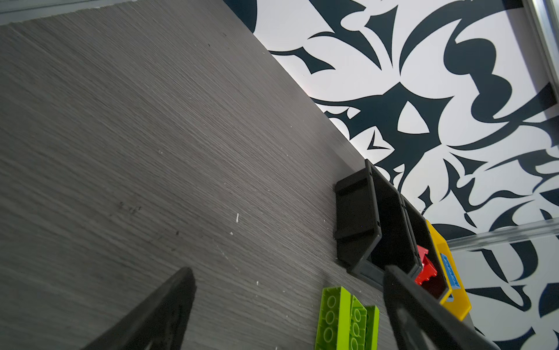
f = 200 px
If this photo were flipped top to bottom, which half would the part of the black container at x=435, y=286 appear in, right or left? Right
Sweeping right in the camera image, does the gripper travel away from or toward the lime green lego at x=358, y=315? Toward
